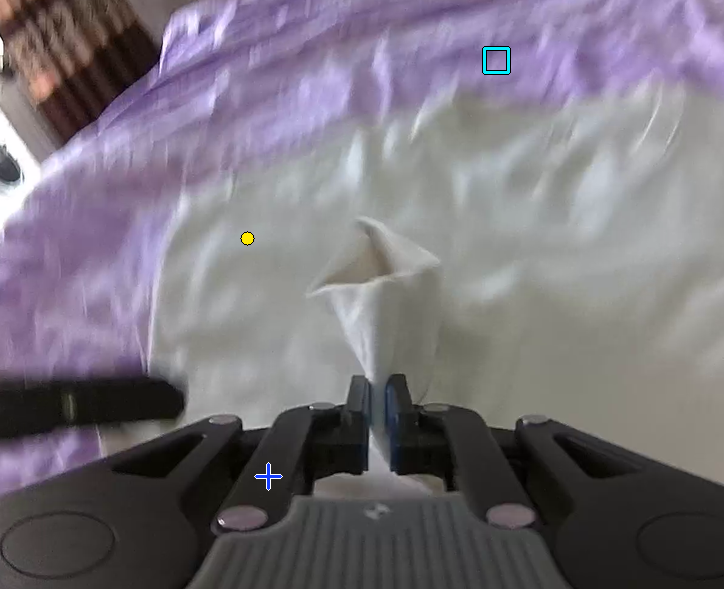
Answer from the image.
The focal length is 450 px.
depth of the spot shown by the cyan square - 36 cm.
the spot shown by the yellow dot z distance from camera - 30 cm.
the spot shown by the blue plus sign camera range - 7 cm.
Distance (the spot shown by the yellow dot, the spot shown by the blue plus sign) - 25 cm.
